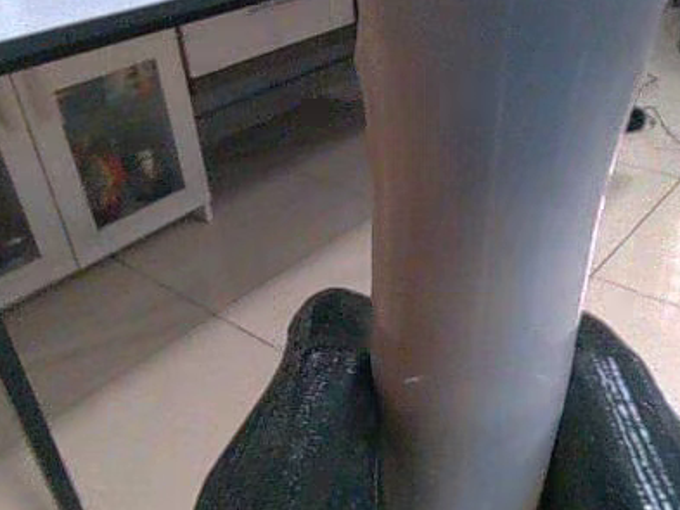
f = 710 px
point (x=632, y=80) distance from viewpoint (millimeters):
60
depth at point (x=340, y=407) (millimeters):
66
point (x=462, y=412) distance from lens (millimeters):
66
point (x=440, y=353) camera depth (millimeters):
64
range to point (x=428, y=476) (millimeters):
71
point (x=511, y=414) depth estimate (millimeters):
67
